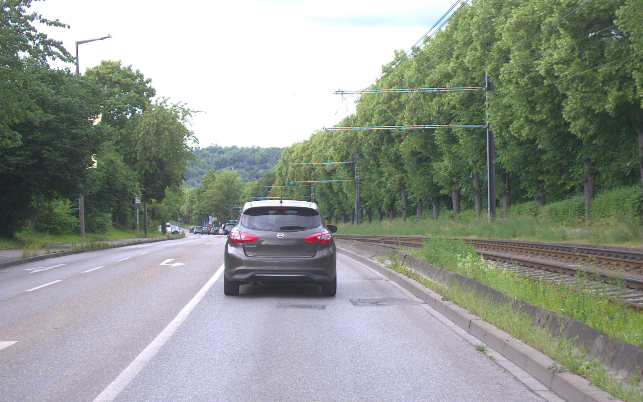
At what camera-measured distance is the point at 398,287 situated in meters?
20.7

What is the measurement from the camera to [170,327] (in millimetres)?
13324

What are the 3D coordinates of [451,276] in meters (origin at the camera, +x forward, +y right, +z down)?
(19.34, 2.22, 1.33)

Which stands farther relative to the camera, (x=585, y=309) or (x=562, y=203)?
(x=562, y=203)

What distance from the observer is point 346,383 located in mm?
9423

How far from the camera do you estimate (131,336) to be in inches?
487

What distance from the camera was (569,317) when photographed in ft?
36.6

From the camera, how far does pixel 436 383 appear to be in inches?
373

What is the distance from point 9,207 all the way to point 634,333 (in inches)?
1635

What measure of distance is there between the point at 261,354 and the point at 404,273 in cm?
1196

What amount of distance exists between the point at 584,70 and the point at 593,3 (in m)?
2.82

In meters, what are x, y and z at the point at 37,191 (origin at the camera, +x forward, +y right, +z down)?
(48.49, -11.90, -0.25)

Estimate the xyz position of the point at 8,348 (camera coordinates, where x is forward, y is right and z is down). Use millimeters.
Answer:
(11536, -3123, 1515)

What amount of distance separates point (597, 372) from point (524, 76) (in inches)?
1676

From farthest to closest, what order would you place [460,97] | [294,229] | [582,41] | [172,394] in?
[460,97] → [582,41] → [294,229] → [172,394]

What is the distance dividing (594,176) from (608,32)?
960 centimetres

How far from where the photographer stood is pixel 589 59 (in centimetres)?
4184

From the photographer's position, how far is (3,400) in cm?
846

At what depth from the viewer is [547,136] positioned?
5157 centimetres

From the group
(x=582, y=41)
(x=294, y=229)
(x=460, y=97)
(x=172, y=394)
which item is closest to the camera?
(x=172, y=394)

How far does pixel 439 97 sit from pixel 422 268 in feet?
175

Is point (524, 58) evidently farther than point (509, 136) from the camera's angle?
No

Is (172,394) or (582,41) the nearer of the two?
(172,394)
